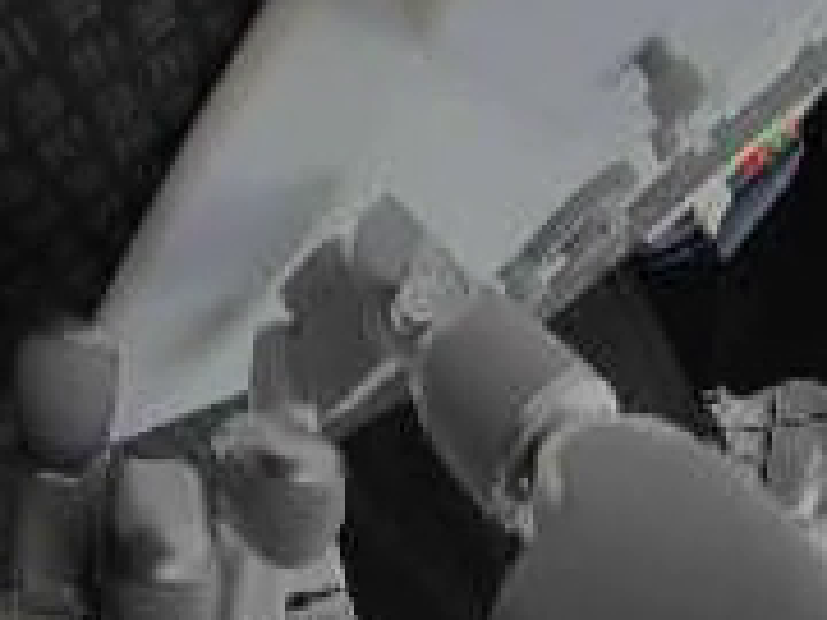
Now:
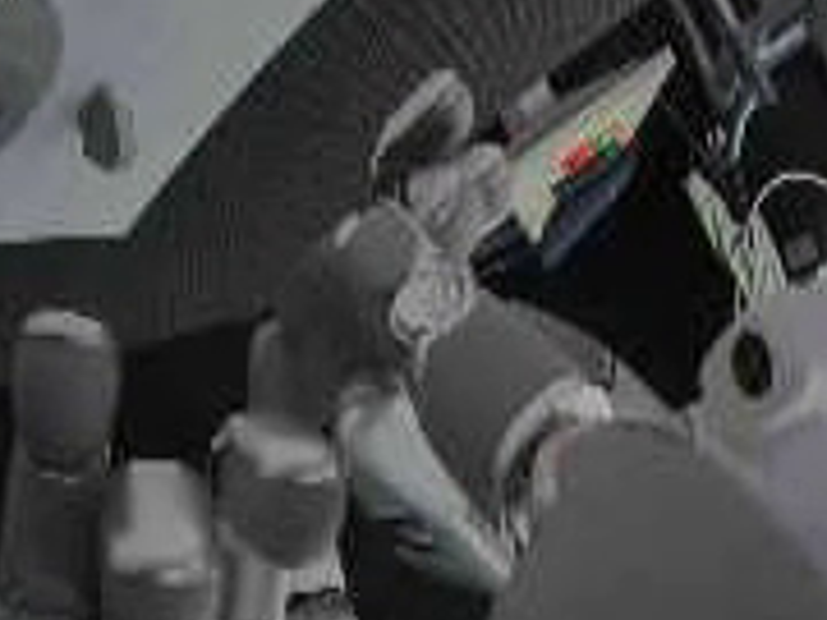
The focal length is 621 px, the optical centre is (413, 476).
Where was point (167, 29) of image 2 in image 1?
[642, 174]
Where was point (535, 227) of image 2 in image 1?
[711, 221]
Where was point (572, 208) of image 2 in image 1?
[745, 202]
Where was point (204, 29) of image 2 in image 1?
[652, 169]
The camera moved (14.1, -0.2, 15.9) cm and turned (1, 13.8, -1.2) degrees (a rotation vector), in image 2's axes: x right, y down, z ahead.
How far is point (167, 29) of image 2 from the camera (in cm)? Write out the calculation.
Same point in image 1: (642, 174)
Lens distortion: too large to triangulate
Depth by eye: about 19.1 cm
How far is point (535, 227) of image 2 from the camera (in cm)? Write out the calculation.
Same point in image 1: (711, 221)
Lens distortion: too large to triangulate
Depth by eye: about 167.2 cm
